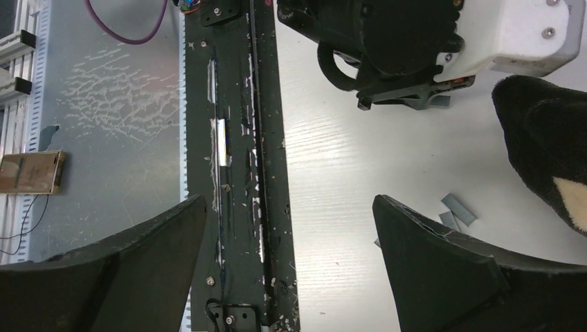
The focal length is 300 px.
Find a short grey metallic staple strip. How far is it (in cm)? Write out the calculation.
Position in the image: (467, 217)
Edges: (446, 196), (472, 222)
Apparent span = sqrt((472 - 446)^2 + (222 - 196)^2) = 37 px
True span: about 3.6 cm
Distance from the camera = focal length * true span / apparent span = 300 * 3.6 / 37 = 29.2 cm
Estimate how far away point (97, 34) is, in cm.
56.2
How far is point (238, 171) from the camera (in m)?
0.41
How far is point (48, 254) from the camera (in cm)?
51.0
